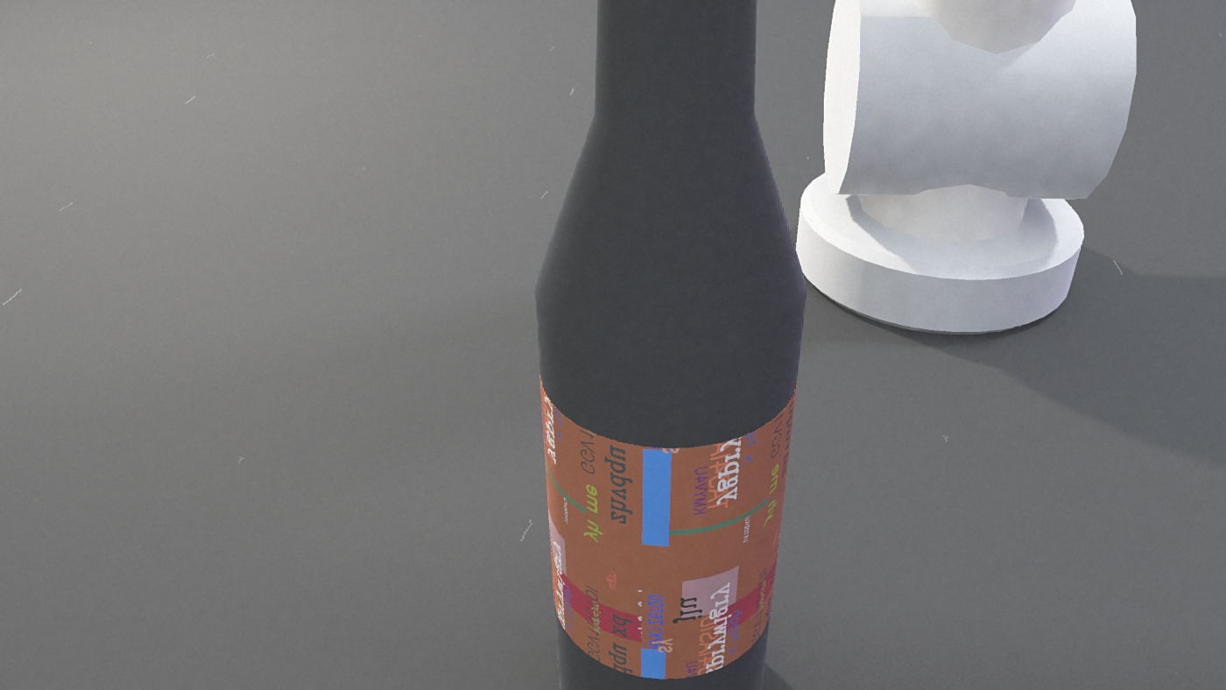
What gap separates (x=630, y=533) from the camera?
0.738ft

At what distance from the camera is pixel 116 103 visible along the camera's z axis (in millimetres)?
712

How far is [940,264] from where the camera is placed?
0.435 m

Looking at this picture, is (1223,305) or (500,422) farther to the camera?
(1223,305)

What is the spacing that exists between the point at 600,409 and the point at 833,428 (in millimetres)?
210

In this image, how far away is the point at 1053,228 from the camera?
463mm

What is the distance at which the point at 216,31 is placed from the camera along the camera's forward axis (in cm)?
85.6

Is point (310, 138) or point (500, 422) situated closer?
point (500, 422)

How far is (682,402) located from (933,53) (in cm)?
26.6

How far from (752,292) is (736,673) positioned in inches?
4.50

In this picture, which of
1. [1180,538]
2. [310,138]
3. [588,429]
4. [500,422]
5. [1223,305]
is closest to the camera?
[588,429]

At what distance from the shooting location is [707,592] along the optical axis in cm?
23.5

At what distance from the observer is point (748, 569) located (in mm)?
239

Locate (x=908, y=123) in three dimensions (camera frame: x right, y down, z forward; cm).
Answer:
(12.2, -9.2, 41.1)

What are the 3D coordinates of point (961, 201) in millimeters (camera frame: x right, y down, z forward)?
(154, -63, 442)

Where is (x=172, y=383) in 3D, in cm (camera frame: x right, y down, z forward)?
(-18.9, 1.7, 42.7)

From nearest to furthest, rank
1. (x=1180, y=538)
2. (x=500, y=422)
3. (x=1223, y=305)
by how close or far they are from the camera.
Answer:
(x=1180, y=538), (x=500, y=422), (x=1223, y=305)

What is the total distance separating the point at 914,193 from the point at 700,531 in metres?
0.275

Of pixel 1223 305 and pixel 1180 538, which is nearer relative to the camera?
pixel 1180 538

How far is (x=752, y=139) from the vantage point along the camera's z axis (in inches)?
7.65

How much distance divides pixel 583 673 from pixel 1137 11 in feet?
2.822

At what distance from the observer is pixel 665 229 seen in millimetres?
190

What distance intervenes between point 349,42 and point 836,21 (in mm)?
491
